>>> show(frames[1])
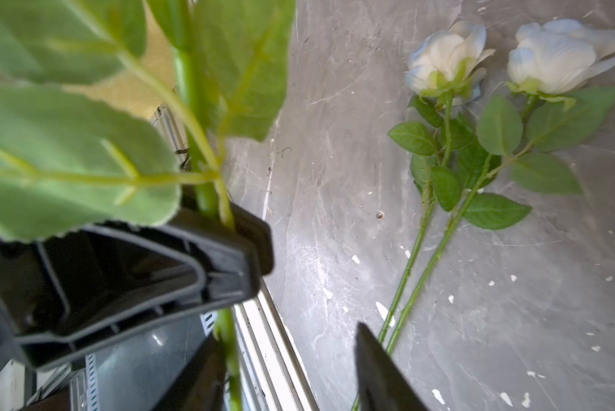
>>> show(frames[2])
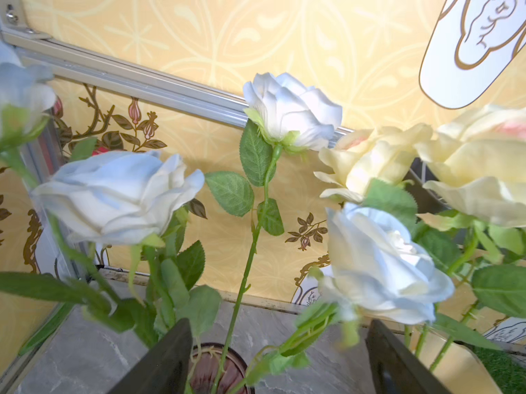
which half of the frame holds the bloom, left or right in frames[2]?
left
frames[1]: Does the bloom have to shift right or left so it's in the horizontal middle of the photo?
left
